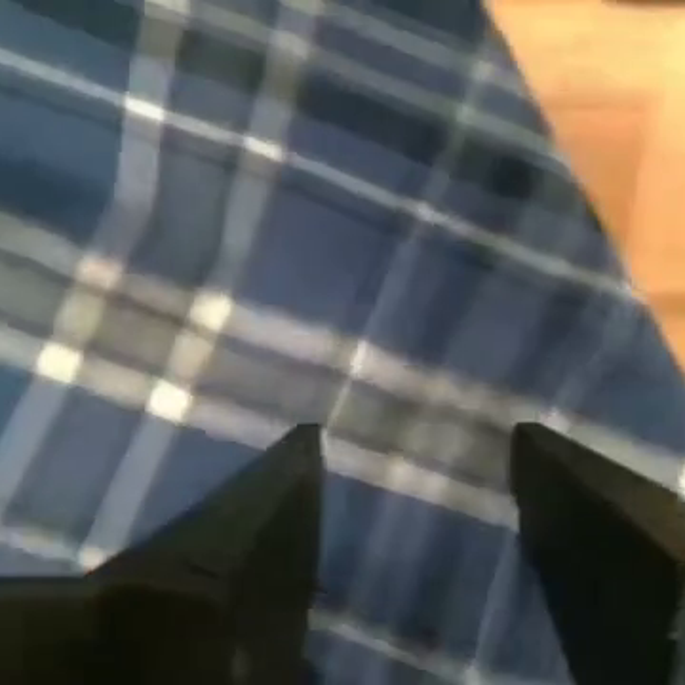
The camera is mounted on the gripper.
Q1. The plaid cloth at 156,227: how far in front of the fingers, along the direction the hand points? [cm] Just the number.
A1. 1.1

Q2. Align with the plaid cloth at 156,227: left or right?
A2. left

